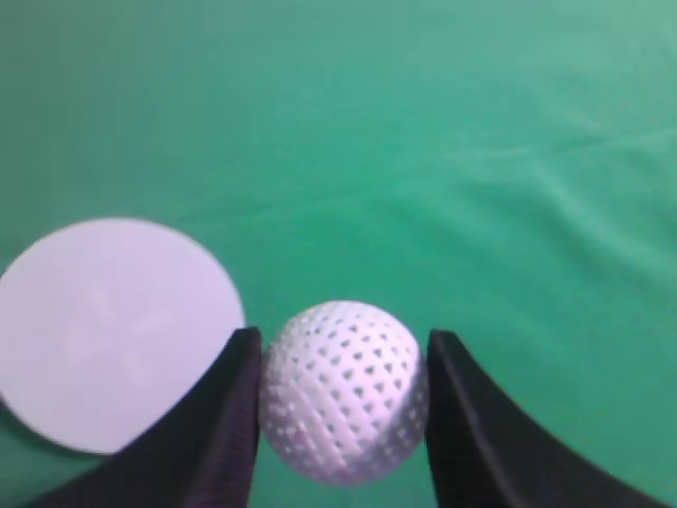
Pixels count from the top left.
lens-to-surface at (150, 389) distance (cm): 25.5
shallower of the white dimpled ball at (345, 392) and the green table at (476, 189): white dimpled ball
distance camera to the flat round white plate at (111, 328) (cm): 25.1
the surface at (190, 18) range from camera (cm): 25.6
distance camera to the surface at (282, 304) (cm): 26.2
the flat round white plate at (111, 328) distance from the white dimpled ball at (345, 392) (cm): 18.8
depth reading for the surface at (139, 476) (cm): 6.5
